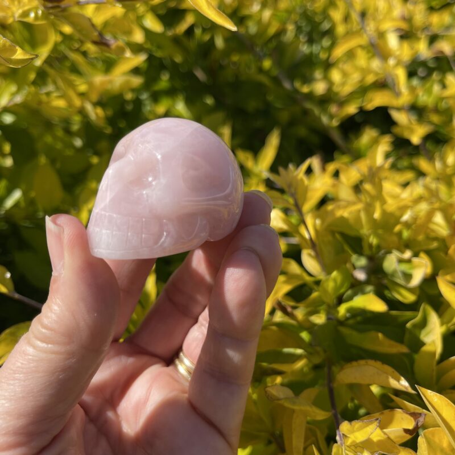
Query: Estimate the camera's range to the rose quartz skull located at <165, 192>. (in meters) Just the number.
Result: 0.196
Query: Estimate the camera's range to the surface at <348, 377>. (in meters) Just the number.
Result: 0.204
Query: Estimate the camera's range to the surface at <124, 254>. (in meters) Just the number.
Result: 0.193
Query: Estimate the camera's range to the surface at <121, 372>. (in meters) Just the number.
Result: 0.227
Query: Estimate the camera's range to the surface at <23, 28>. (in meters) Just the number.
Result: 0.229
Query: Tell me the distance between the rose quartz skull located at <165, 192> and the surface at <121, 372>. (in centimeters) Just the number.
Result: 6.7
